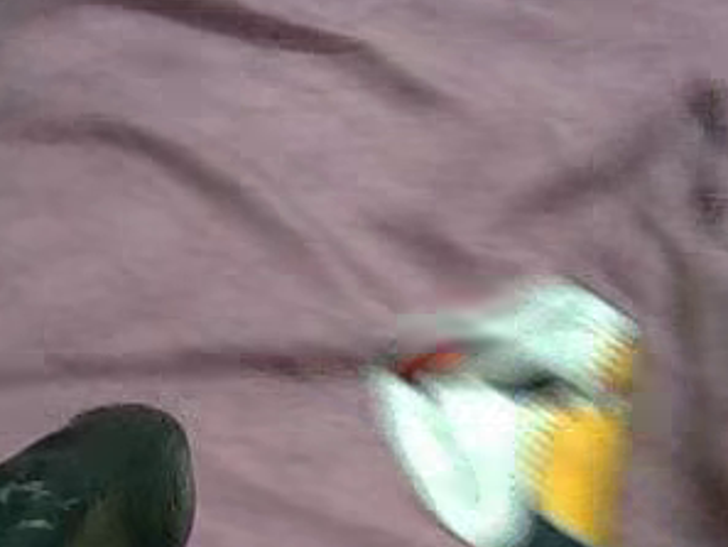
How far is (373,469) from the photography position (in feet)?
0.741

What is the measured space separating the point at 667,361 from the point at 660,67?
15.0 cm

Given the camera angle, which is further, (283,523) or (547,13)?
(547,13)

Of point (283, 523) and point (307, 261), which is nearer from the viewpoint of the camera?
point (283, 523)

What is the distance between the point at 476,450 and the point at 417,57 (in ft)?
0.507

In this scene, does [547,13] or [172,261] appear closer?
[172,261]

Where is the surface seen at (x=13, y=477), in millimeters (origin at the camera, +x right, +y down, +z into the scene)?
(-27, 16, 78)

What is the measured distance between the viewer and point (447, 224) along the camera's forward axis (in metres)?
0.285

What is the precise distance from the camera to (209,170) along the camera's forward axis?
0.295 metres

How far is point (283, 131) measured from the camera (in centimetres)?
30.9

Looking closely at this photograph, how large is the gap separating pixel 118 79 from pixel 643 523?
0.211m

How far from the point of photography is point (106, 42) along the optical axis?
33.7 centimetres

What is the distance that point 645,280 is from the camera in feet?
0.908

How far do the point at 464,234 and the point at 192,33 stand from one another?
123 mm

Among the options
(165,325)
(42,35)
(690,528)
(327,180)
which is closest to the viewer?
(690,528)

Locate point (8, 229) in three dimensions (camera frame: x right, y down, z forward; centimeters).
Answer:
(-9.6, -1.1, 28.4)

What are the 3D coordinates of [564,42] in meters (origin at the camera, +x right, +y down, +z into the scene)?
(0.071, -0.080, 0.358)

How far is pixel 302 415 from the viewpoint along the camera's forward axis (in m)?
0.236

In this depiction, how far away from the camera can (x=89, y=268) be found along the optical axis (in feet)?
0.884

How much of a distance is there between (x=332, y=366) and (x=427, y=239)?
2.07 inches

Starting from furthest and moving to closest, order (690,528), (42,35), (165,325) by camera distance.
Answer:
(42,35), (165,325), (690,528)

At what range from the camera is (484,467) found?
22.9cm

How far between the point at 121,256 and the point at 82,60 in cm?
9.0
